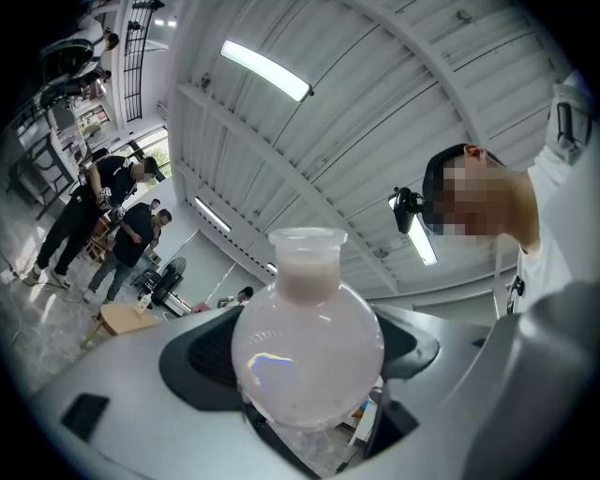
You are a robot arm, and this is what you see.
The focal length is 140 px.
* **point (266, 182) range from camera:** 210.1 centimetres
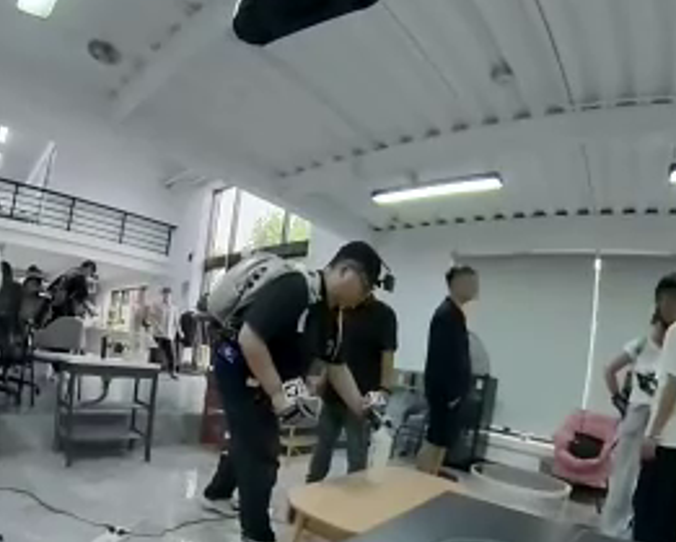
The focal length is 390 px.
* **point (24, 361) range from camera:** 257.1 centimetres
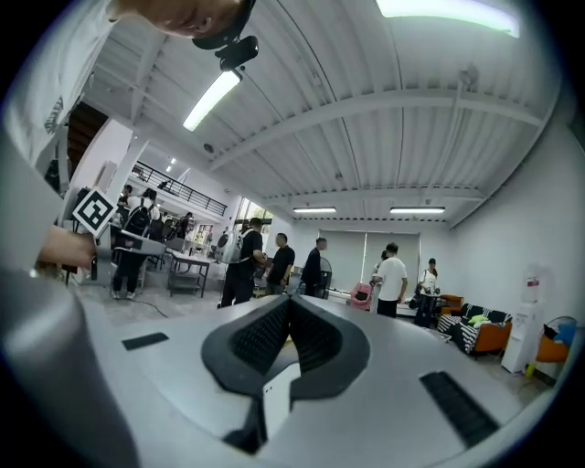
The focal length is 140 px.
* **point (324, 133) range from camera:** 162.9 centimetres
